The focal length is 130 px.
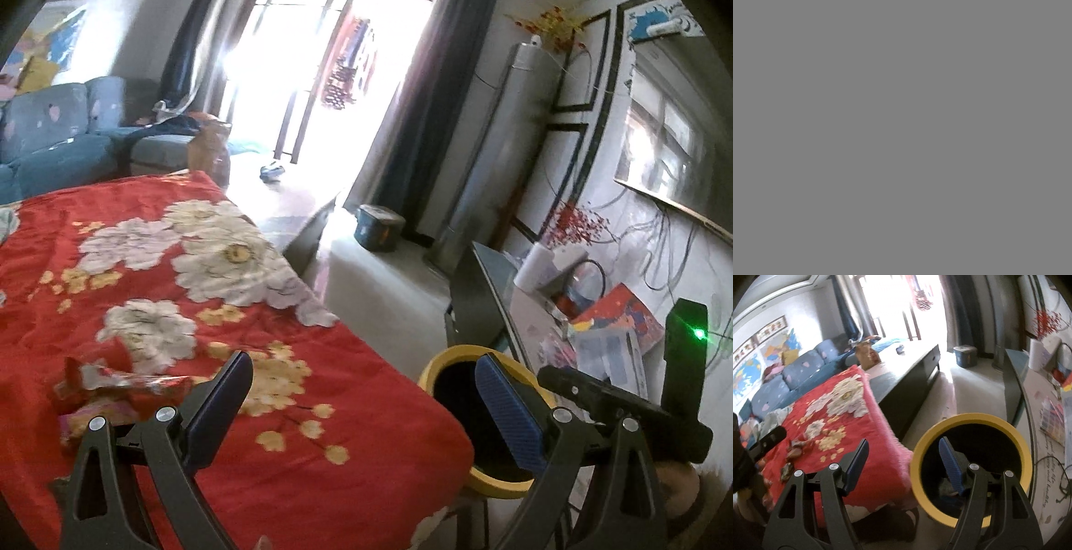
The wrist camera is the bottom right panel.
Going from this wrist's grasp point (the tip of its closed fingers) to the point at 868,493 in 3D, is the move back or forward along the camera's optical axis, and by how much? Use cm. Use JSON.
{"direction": "forward", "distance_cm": 3.8}

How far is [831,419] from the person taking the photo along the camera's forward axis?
359mm

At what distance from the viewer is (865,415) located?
31.5cm

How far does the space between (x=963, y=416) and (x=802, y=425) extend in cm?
55.2

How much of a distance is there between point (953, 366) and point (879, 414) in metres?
1.619

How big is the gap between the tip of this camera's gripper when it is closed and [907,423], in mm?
862

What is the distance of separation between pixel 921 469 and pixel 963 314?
1.878m

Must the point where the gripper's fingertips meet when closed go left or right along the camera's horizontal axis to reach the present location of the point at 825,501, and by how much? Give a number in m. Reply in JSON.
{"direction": "left", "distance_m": 0.040}

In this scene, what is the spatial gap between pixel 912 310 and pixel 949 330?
87.5 centimetres

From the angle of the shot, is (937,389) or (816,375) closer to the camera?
(937,389)

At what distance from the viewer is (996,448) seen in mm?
272

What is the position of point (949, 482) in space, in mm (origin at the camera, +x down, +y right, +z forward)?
(236, 153, 357)

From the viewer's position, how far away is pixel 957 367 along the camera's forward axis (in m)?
1.579

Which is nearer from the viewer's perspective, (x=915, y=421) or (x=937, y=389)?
(x=915, y=421)

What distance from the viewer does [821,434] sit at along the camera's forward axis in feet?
1.010

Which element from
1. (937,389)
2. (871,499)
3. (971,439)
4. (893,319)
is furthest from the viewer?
(893,319)

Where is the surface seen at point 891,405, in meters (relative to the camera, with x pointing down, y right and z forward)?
(-0.024, -0.059, 0.737)

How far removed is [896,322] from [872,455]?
2707 mm

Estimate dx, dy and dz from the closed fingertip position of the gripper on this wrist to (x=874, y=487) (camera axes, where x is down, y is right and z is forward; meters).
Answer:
(0.083, -0.044, 0.042)

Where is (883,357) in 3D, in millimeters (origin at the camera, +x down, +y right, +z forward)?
(-531, -195, 1252)

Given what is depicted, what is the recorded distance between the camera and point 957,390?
1.226 m

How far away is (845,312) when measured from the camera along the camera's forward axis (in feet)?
6.518

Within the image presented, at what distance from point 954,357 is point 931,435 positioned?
189.9 centimetres

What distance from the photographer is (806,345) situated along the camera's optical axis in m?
2.158

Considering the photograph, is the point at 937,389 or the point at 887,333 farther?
the point at 887,333

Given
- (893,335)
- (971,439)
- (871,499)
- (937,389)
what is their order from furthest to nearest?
(893,335) > (937,389) > (971,439) > (871,499)

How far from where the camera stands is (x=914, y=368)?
0.898m
